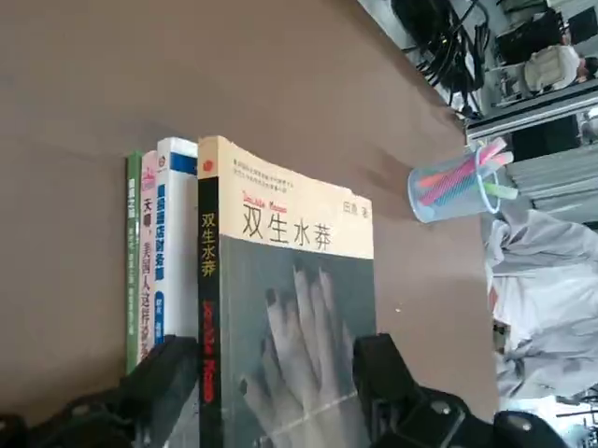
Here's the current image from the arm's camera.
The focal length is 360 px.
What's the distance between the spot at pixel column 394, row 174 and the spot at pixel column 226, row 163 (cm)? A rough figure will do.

Close to 35 cm.

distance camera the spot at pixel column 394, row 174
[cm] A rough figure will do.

Maybe 48 cm.

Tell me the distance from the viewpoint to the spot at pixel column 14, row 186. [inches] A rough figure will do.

The spot at pixel column 14, row 186 sits about 7 in away.

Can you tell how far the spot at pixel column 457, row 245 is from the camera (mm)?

I'd say 630 mm.

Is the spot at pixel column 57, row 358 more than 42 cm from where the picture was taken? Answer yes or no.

No.

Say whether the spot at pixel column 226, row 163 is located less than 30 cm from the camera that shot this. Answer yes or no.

Yes.

